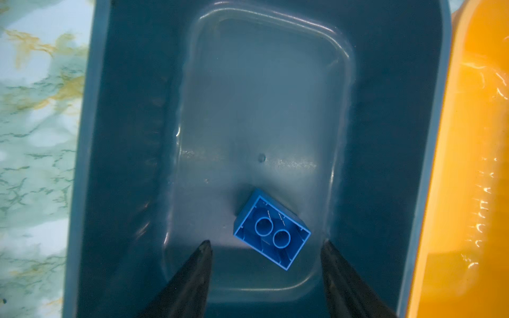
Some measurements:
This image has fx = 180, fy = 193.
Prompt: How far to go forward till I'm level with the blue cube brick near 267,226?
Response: 3.0 cm

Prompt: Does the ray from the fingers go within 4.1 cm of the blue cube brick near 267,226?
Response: yes

